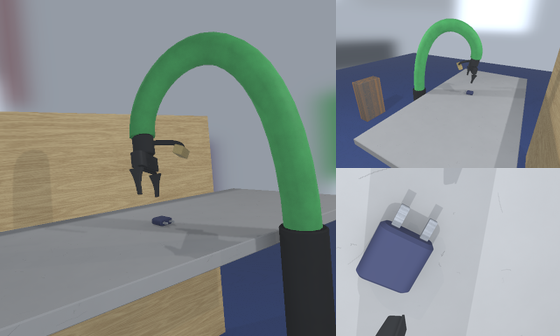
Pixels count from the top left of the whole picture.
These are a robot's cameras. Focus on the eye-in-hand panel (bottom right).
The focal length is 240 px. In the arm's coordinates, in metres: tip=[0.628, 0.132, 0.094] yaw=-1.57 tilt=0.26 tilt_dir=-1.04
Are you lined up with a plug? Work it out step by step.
Plug: pixel (396, 253)
Spot straight below the gripper: (466, 254)
Offset right in the picture ≈ -0.054 m
Offset up in the picture ≈ 0.012 m
Picture right, in the arm's axes = (cos(yaw), sin(yaw)) = (cos(-1.57), sin(-1.57)) = (0.001, -1.000)
Picture up, in the arm's axes = (-sin(yaw), cos(yaw)) = (1.000, 0.001)
Move = offset right × picture right + offset up × picture up = -0.054 × (0.001, -1.000) + 0.012 × (1.000, 0.001) = (0.012, 0.054) m
Target = tip + move = (0.628, 0.132) + (0.012, 0.054) = (0.640, 0.186) m
Length of the move = √(0.012² + 0.054²) = 0.055 m
Lined up (within 0.02 m)? 0.055 ≥ 0.02, so no
